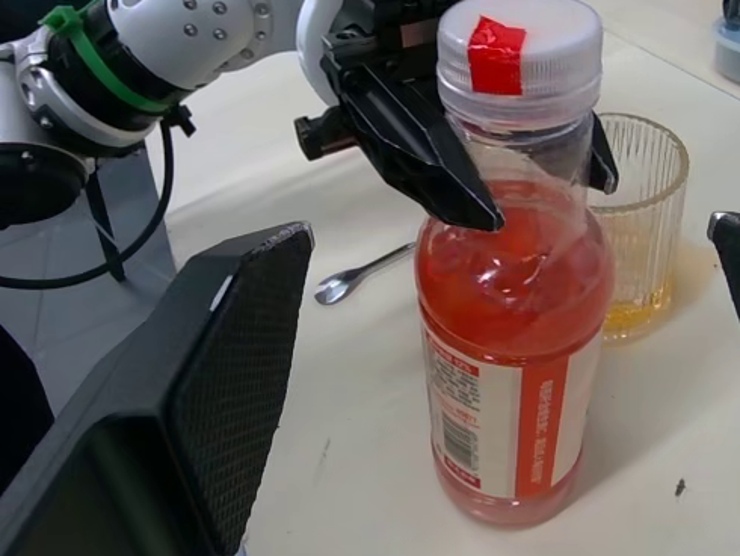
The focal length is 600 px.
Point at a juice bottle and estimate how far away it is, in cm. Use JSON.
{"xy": [514, 298], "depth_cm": 16.3}
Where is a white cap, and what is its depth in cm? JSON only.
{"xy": [518, 65], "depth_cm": 12.2}
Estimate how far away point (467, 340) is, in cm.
16.7
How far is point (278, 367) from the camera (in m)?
0.08
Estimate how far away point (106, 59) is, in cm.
26.1
